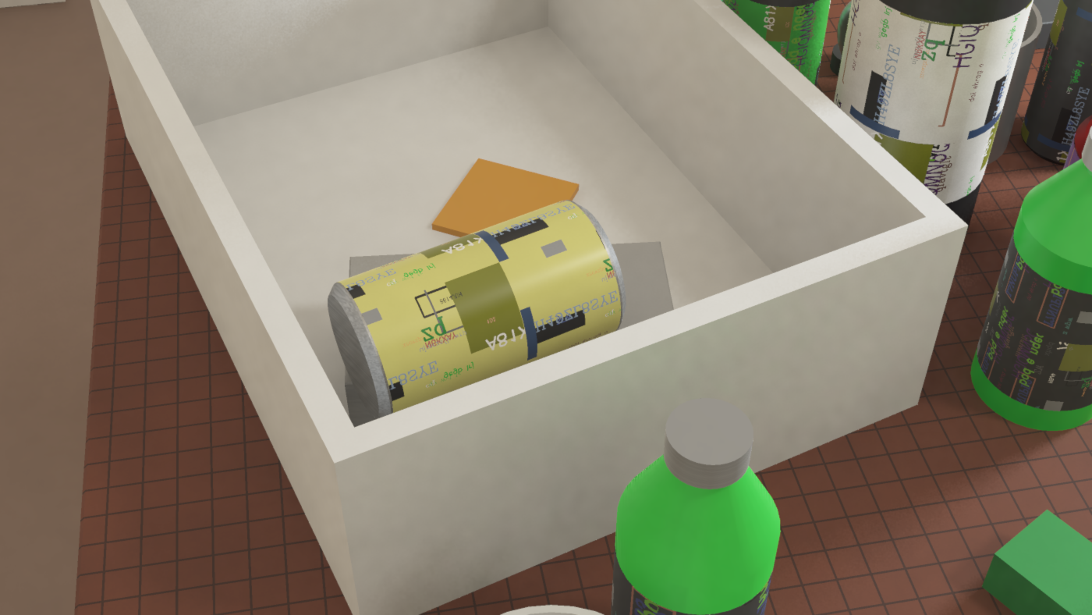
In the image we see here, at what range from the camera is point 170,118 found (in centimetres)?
67.3

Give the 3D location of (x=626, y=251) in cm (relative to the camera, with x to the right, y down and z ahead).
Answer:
(4.1, -2.8, 70.4)

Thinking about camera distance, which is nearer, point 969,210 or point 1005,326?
point 1005,326

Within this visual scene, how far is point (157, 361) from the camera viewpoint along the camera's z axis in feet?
2.369

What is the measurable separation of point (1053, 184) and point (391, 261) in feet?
1.044

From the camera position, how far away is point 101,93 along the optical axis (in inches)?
85.87

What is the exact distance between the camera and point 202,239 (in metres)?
0.672

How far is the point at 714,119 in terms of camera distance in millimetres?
770

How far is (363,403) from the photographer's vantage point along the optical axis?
2.060 ft

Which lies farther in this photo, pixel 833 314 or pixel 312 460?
pixel 833 314

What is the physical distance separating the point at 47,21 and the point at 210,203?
188.3 cm

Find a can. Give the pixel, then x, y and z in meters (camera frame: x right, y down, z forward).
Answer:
(476,307), at (-0.030, 0.000, 0.595)

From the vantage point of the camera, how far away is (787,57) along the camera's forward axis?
30.55 inches

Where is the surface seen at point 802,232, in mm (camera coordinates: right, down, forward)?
(134, -39, 724)

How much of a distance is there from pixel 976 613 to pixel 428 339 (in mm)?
271

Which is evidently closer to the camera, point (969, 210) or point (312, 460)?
point (312, 460)

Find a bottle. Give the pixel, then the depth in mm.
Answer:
[696, 522], 480 mm

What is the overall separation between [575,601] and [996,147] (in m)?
0.405

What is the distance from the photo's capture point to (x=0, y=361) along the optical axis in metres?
1.767
